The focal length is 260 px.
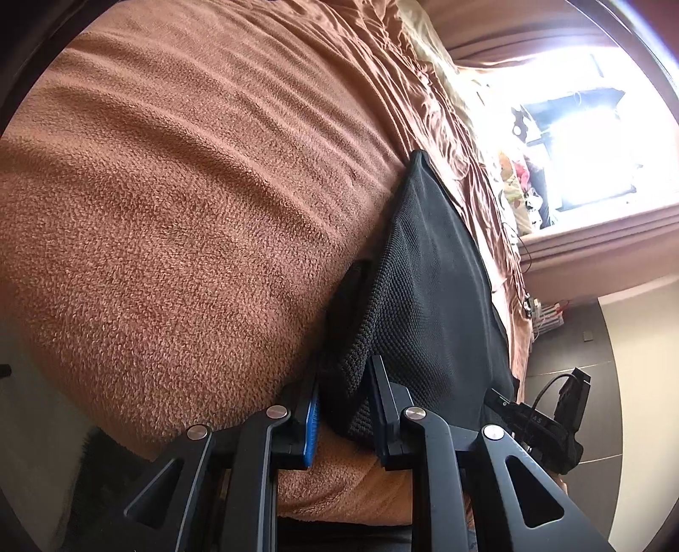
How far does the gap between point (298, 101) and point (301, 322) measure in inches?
5.99

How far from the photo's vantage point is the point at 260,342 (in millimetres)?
96

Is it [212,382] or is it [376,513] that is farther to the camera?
[376,513]

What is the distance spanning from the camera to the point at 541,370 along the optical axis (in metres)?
1.46

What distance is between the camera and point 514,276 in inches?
28.17

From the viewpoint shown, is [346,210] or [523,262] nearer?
[346,210]

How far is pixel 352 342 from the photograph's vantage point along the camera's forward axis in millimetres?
106

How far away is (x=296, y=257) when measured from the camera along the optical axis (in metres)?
0.12

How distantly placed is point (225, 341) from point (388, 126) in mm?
270

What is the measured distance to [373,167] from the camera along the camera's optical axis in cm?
20.3

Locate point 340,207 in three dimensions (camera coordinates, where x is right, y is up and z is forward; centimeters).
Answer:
(0.0, 5.4, 15.3)

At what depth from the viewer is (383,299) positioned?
0.13 m

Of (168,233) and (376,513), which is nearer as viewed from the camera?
(168,233)

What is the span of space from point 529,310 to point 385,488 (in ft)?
3.17

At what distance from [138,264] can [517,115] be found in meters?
2.42

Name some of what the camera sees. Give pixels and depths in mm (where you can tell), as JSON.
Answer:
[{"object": "brown fleece blanket", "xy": [191, 191], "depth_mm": 82}, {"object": "black knit garment", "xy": [424, 276]}]

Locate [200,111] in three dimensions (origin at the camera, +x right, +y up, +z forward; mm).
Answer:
(-66, 86, 87)

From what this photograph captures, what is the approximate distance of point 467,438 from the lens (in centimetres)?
6.2
